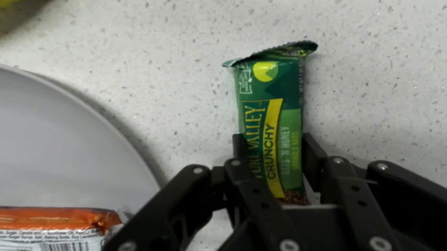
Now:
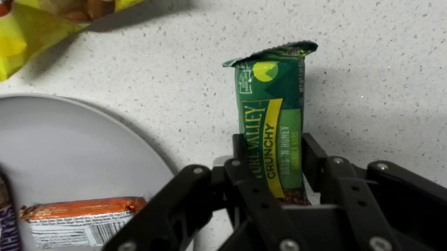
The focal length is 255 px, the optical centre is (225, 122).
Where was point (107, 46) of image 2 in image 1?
[95, 13]
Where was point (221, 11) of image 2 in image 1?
out of view
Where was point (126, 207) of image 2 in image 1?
[93, 223]
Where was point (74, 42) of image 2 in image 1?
[51, 1]
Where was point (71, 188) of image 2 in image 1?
[24, 190]
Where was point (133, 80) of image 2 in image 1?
[125, 61]
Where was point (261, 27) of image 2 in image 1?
[297, 17]
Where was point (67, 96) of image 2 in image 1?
[33, 71]
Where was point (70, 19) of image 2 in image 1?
out of view
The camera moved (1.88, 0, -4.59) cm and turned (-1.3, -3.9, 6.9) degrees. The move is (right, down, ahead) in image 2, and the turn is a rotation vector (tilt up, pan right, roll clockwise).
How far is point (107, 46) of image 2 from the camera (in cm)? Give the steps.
In image 1: (95, 13)
Lens distortion: small
With the camera's turn undone = (95, 13) rotated by (1.3, 3.9, -6.9) degrees = (103, 25)
Disparity in y = 25 − 46 = -21 px
Pixels from centre = 25 − 122 = -97 px
Depth = (focal length × move down − pixels from centre × move ahead) ÷ disparity = (255 × 0 − (-97) × (-4.59)) ÷ (-21) = (0 − 445.23) ÷ (-21) = -445.23 ÷ (-21) = 21.2 cm
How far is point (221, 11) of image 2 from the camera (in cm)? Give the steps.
In image 1: out of view, so can't triangulate
Depth ≈ 19.9 cm
